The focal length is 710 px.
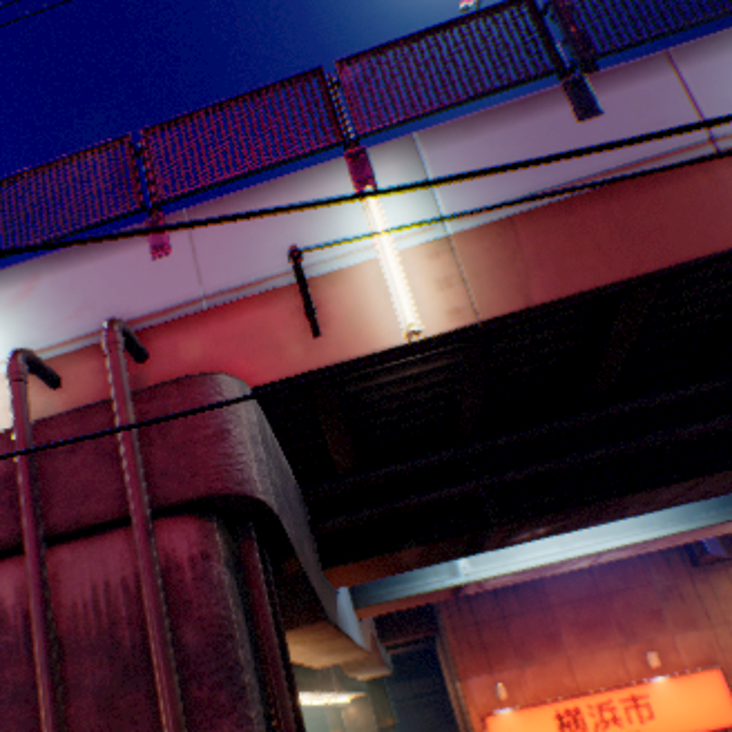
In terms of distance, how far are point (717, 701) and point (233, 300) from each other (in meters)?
19.7

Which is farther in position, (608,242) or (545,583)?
(545,583)

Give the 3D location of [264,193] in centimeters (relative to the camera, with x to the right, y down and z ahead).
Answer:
(-128, -201, 883)

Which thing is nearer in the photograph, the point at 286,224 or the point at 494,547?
the point at 286,224

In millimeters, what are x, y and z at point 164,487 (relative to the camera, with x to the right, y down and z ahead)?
(-1935, 1161, 6498)

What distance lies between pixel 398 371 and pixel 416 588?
7793mm

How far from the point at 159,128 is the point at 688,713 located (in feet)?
67.9

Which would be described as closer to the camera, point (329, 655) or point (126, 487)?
point (126, 487)

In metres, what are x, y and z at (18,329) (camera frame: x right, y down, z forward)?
(-4.25, -0.45, 8.32)

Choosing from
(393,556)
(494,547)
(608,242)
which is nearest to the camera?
(608,242)

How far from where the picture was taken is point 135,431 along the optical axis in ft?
21.7

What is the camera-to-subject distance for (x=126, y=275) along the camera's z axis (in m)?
8.51

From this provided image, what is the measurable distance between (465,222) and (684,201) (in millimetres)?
2169

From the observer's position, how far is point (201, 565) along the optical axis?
6.30m

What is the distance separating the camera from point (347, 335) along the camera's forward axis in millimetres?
7989

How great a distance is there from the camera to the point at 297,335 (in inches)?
316

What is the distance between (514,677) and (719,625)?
19.6 feet

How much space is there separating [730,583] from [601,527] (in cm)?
925

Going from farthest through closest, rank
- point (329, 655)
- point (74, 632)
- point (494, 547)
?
point (329, 655)
point (494, 547)
point (74, 632)

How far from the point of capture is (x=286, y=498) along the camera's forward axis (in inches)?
323

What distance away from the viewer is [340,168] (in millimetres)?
8886

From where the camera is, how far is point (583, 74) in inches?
392

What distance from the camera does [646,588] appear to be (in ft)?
73.3
